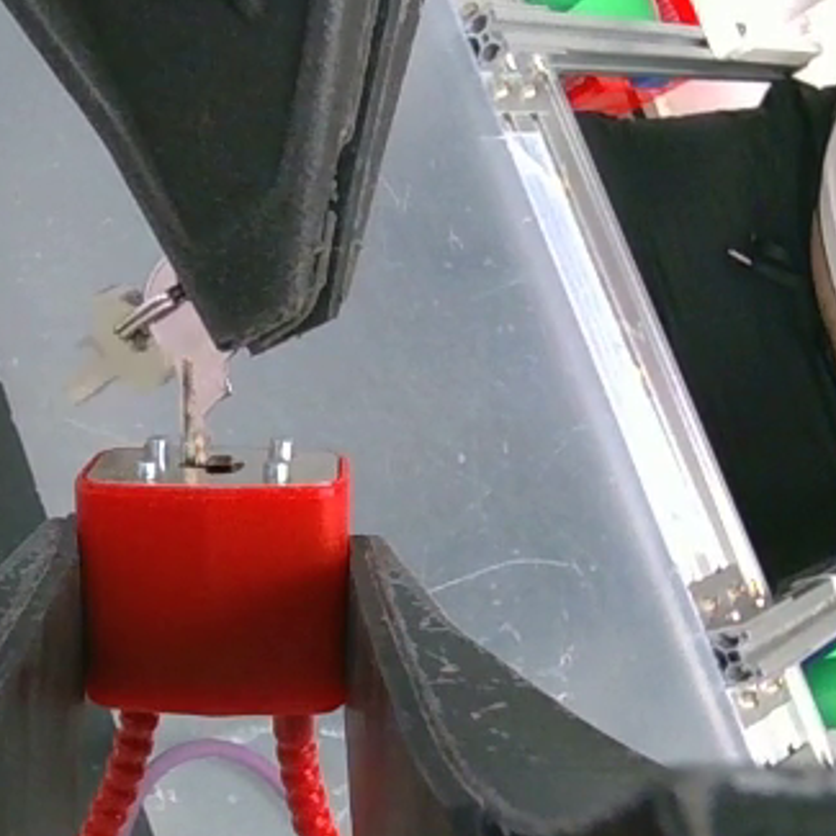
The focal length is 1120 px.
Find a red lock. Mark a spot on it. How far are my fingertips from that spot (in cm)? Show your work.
Where the fingertips would meet: pixel (229, 554), depth ≈ 14.9 cm
Red lock: pixel (212, 538), depth ≈ 13.1 cm
Forward = object depth − fingertip depth = 13.1 − 14.9 = -1.8 cm
Right of the fingertips ≈ -0.1 cm
Down from the fingertips ≈ -0.4 cm
Total distance = √(forward² + right² + down²) = √((-1.8)² + (-0.1)² + (-0.4)²) = 1.8 cm
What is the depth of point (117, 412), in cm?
47.9
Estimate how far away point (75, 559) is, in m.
0.128
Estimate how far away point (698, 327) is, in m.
0.918
